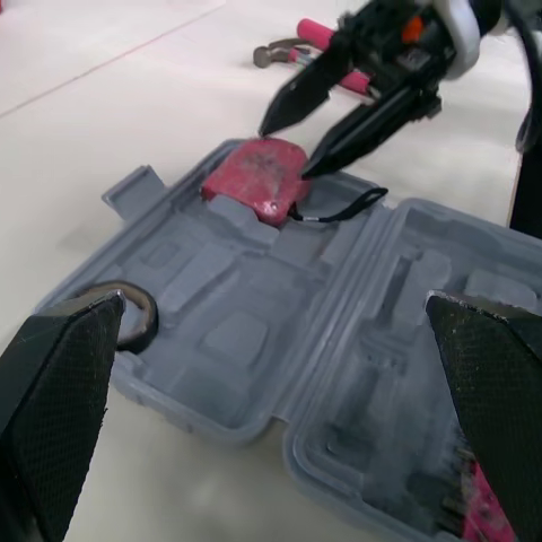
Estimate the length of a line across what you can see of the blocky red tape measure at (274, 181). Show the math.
True span ≈ 5.9 cm
Edge pixels: (224, 161), (306, 194)
Span in the image = √((306 - 224)² + (194 - 161)²) = 88 px
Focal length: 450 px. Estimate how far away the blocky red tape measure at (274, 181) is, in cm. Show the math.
Distance from the camera = focal length · true span / span in the image = 450 · 5.9 / 88 = 30.2 cm
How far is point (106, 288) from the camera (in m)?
0.23
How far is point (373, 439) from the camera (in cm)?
18.5
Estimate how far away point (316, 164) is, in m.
0.25
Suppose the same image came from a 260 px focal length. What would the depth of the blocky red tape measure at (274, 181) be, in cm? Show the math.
Distance from the camera = focal length · true span / span in the image = 260 · 5.9 / 88 = 17.4 cm
